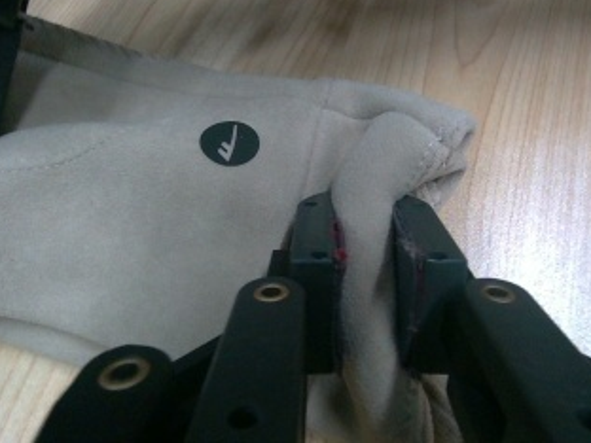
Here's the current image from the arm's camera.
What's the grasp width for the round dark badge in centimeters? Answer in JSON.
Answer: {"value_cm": 1.5}
